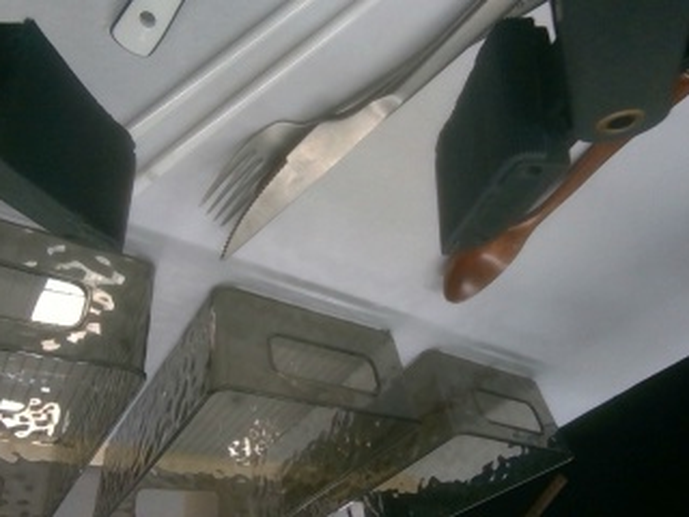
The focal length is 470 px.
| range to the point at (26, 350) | 19.6 centimetres |
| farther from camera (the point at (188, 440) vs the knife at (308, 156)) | The point at (188, 440) |
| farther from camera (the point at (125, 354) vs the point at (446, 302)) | The point at (446, 302) |
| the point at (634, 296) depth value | 39.5 centimetres |
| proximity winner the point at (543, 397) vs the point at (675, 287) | The point at (675, 287) |
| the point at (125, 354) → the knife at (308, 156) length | 13.1 centimetres |
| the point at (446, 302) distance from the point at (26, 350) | 26.8 centimetres |
